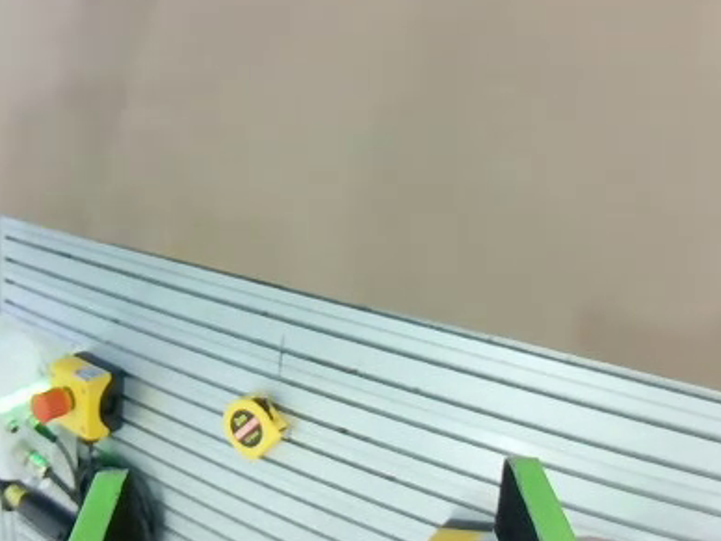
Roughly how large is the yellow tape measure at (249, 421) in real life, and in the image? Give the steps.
Real size ~ 5.6 cm
Edges: (233, 402), (270, 446)
Size in the image = sqrt((270 - 233)**2 + (446 - 402)**2) = 57 px
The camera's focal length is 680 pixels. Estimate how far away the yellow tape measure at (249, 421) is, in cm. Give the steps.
Depth = focal length * real size / size in the image = 680 * 5.6 / 57 = 66.8 cm
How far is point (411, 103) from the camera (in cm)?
39.1
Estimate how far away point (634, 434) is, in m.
0.475
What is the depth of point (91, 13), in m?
0.521
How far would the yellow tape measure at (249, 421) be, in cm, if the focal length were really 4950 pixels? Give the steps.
Depth = focal length * real size / size in the image = 4950 * 5.6 / 57 = 486.3 cm
